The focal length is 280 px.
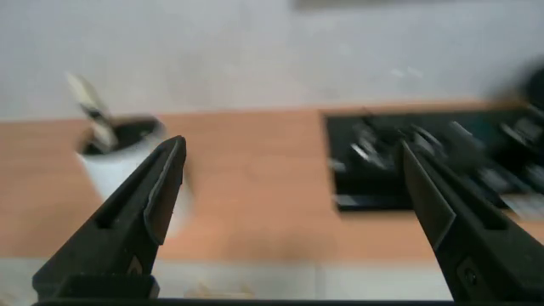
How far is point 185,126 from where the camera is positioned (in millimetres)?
818

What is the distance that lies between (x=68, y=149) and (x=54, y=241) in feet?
1.15

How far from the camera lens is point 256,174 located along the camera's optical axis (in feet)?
2.10

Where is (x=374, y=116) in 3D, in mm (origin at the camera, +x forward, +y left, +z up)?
(770, -289, 102)

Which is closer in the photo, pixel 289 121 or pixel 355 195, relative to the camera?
pixel 355 195

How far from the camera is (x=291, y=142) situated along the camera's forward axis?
0.73 metres

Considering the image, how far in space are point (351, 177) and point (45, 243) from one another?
0.63 metres

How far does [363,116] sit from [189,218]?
1.748ft

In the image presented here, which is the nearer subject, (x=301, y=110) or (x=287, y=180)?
(x=287, y=180)

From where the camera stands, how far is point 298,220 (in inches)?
20.23

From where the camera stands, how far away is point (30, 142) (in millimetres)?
828

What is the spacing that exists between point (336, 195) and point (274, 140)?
0.777 ft

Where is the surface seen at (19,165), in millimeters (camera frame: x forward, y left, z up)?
(736, 673, -35)

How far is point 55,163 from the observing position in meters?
0.73

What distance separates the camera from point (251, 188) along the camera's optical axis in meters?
0.61

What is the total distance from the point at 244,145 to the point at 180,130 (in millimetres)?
194

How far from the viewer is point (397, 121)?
2.417 ft

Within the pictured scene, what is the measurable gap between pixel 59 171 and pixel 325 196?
670 millimetres

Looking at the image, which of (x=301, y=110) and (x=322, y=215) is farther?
(x=301, y=110)

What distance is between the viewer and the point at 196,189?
61.2 centimetres

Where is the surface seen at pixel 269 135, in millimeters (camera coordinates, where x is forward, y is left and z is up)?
(758, 5, 46)
